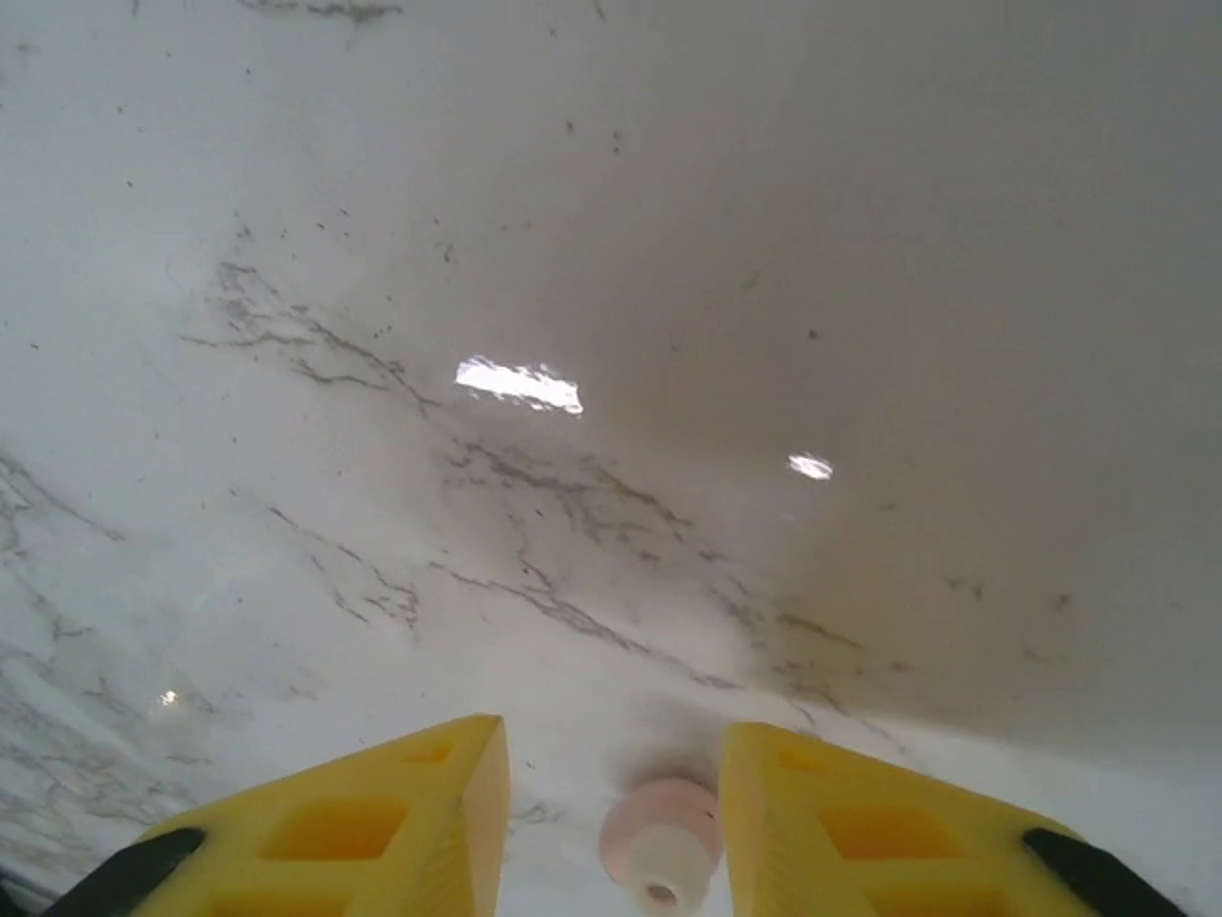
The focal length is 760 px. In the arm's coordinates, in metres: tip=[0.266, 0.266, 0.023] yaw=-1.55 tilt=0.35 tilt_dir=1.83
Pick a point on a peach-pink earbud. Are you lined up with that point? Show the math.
Peach-pink earbud: pixel (659, 853)
Going straight down, the gripper lands at: (651, 666)
Offset right in the picture ≈ 0.006 m
Offset up in the picture ≈ -0.023 m
Picture right, in the arm's axes = (cos(yaw), sin(yaw)) = (cos(-1.55), sin(-1.55)) = (0.021, -1.000)
Picture up, in the arm's axes = (-sin(yaw), cos(yaw)) = (1.000, 0.021)
Move = offset right × picture right + offset up × picture up = 0.006 × (0.021, -1.000) + (-0.023) × (1.000, 0.021) = (-0.023, -0.006) m
Goal = tip + move = (0.266, 0.266) + (-0.023, -0.006) = (0.243, 0.260) m
Length of the move = √((-0.023)² + (-0.006)²) = 0.024 m
Lined up (within 0.02 m)? 0.024 ≥ 0.02, so no
